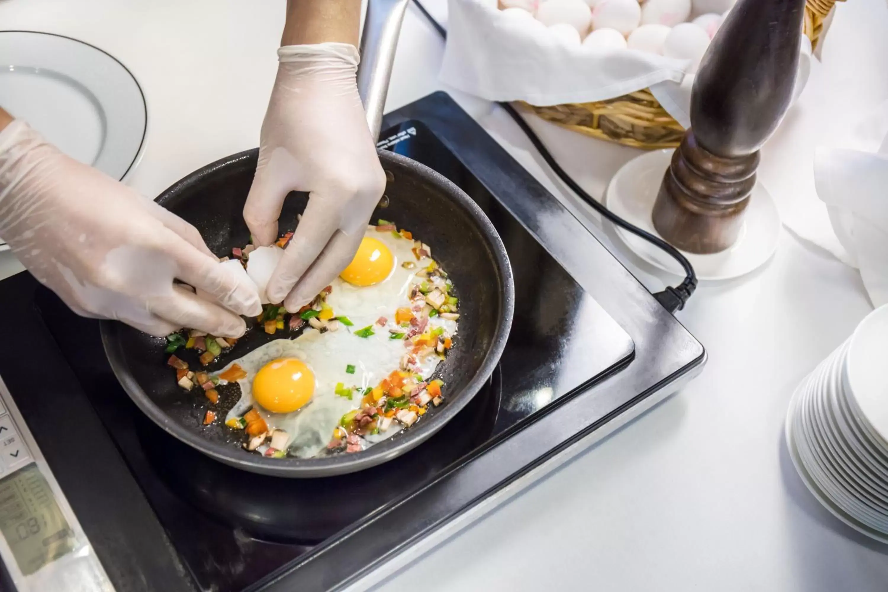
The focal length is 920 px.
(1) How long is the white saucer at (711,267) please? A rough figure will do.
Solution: 14 centimetres.
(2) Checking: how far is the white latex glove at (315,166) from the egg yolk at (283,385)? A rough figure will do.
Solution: 15 centimetres.
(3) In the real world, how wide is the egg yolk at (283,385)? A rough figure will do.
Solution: 4 centimetres.
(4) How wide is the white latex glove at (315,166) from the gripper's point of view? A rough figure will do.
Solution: 8 centimetres.
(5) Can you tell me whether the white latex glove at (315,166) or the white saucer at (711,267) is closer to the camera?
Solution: The white latex glove.
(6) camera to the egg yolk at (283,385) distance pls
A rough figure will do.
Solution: 61 centimetres.
